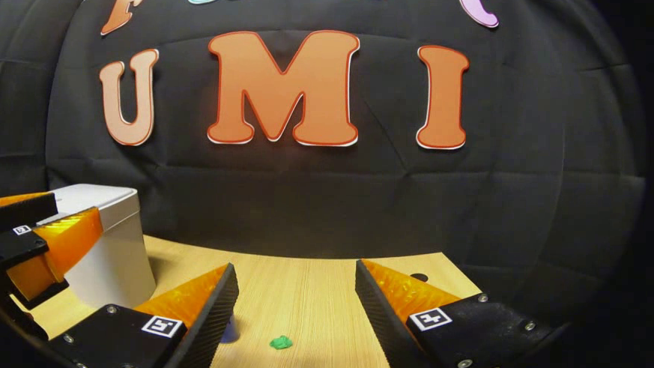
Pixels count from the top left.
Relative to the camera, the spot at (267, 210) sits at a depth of 62.9 cm.
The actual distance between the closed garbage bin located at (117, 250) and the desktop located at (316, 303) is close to 44.7 cm.
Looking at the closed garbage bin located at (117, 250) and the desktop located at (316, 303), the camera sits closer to the closed garbage bin.
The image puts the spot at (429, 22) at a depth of 48.8 cm.
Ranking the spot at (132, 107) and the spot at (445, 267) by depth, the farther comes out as the spot at (445, 267).
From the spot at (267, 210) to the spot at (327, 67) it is 44.8 cm.
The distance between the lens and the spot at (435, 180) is 63.2 cm.
